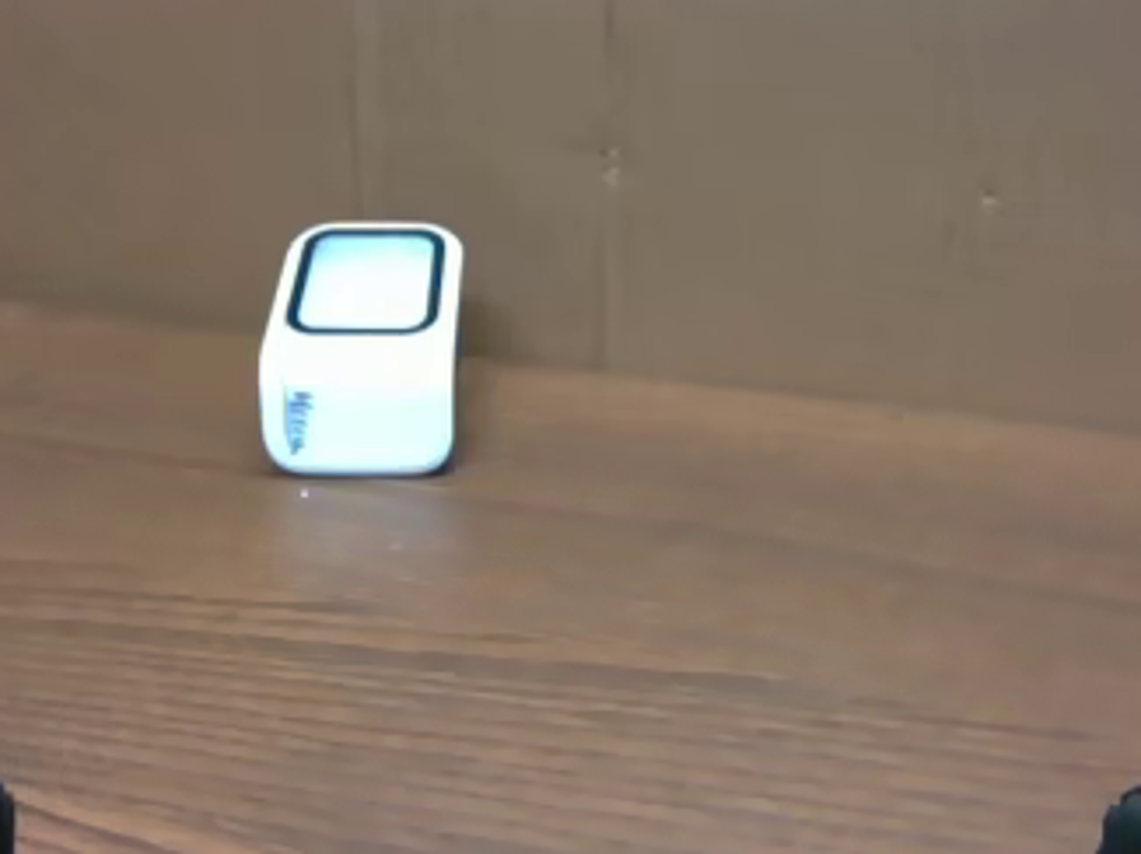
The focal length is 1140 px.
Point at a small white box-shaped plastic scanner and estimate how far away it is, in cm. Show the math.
Location: (365, 355)
Opposite edges: (261, 346), (461, 352)
Size in pixels = √((461 − 261)² + (352 − 346)²) = 200 px
Physical size ≈ 9.2 cm
Distance from the camera = focal length × physical size / size in pixels = 1140 × 9.2 / 200 = 52.4 cm
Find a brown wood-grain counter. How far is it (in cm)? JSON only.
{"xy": [852, 743], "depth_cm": 37.1}
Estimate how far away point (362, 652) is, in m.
0.41
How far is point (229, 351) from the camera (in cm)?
68.0
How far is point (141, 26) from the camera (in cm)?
66.1
